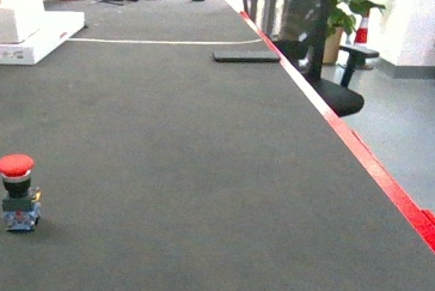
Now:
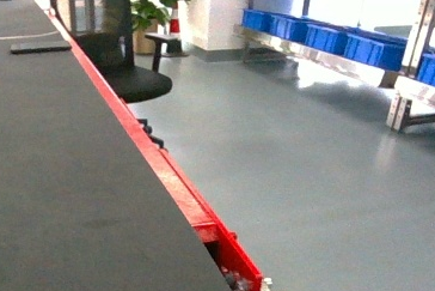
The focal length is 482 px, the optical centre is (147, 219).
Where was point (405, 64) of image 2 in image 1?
out of view
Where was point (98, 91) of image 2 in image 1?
[322, 117]
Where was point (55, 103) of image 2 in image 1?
[274, 127]
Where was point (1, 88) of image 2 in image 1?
[211, 101]
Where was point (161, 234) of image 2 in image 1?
out of view
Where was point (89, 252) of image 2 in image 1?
out of view
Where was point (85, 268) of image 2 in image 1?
out of view
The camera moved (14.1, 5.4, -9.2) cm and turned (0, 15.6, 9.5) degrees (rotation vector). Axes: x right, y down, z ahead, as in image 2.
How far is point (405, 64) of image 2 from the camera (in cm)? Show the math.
Match in image 1: out of view, so can't triangulate
Estimated depth ≈ 283.3 cm
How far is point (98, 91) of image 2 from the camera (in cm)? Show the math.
Match in image 1: (322, 117)
Lens distortion: small
Without the rotation = (322, 117) rotated by (0, -15.6, -9.5) degrees = (166, 107)
Shift in x = 166 - 98 = 68 px
Pixels from centre = 166 - 147 = 19 px
Depth = (focal length × move right - pixels from centre × move ahead) / shift = (482 × 14.1 - 19 × (-9.2)) / 68 = (6796.2 - (-174.8)) / 68 = 6971 / 68 = 102.5 cm
